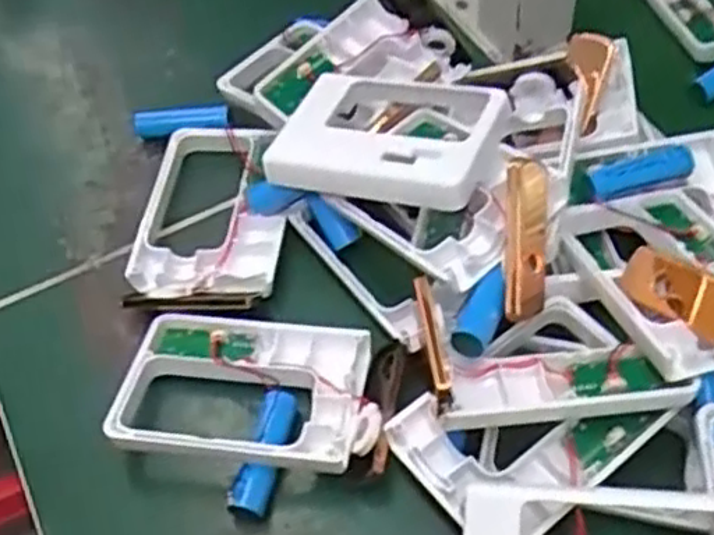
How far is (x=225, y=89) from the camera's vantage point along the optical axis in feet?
1.515

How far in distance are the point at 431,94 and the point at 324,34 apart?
7.2cm

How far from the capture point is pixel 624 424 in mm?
322

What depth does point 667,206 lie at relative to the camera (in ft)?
1.247

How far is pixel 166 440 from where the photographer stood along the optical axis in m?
0.335

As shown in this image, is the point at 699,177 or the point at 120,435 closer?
the point at 120,435

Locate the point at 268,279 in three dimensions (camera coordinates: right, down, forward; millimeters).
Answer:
(-40, 5, 392)

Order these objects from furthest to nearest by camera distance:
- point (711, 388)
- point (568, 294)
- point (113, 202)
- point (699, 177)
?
point (113, 202) > point (699, 177) > point (568, 294) > point (711, 388)

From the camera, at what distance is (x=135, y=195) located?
43.2 cm

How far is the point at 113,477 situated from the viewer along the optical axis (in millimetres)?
354

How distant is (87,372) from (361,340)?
4.72 inches

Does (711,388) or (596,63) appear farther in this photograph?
(596,63)

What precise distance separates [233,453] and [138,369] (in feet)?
0.192

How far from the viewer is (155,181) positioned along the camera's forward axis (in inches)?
16.80

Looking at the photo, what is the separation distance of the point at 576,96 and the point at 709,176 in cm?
7.2

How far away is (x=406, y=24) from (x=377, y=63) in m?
0.029

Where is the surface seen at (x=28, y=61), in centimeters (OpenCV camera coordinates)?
(-20.5, -12.9, 55.4)

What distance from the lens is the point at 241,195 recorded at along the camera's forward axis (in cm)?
41.3

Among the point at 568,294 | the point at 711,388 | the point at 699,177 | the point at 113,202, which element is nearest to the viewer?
the point at 711,388

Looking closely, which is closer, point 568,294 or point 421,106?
point 568,294

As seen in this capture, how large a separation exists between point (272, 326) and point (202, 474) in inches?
2.64

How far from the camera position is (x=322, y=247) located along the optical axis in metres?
0.400

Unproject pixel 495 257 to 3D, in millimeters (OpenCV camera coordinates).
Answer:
(54, -4, 340)
